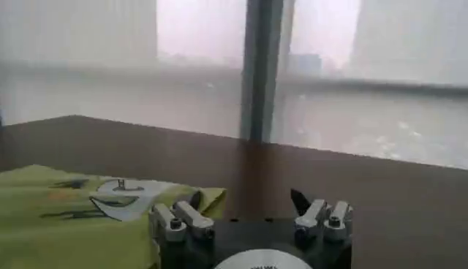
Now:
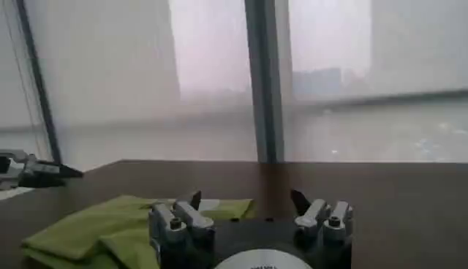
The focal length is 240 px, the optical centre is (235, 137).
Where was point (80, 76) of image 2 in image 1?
out of view
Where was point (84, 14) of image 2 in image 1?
out of view
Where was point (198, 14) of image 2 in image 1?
out of view
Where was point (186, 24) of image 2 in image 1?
out of view
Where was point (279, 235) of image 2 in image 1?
on the gripper
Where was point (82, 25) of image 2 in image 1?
out of view
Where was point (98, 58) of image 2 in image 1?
out of view
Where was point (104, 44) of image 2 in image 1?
out of view
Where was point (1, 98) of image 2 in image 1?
out of view
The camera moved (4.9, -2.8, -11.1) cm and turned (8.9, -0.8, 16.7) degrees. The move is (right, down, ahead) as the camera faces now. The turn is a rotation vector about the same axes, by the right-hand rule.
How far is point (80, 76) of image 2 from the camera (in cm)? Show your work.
In image 1: out of view, so can't triangulate
Depth ~ 90.9 cm
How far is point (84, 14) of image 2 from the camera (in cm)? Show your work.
In image 1: out of view, so can't triangulate
Depth ~ 84.6 cm
